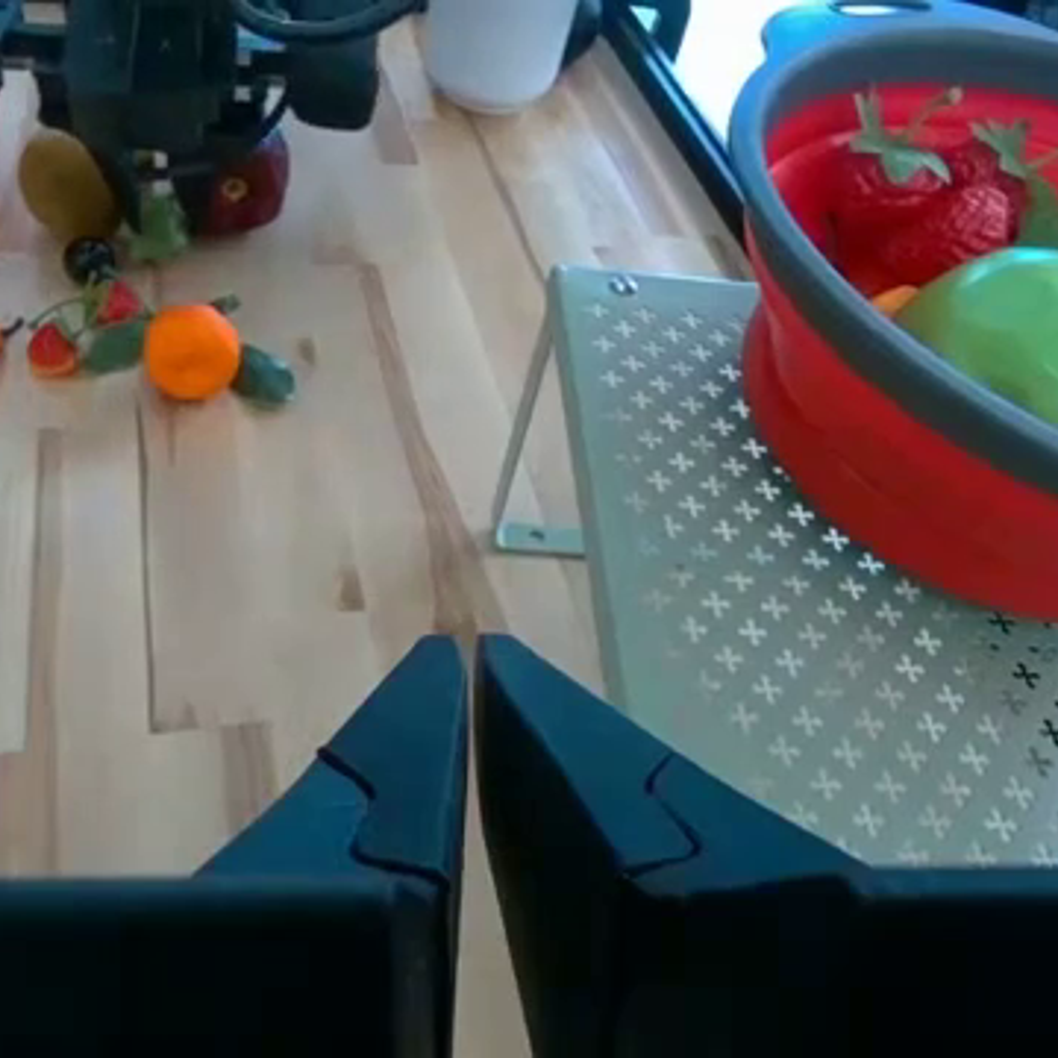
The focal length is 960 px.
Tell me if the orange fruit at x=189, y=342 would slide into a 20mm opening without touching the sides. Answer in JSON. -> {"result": false}
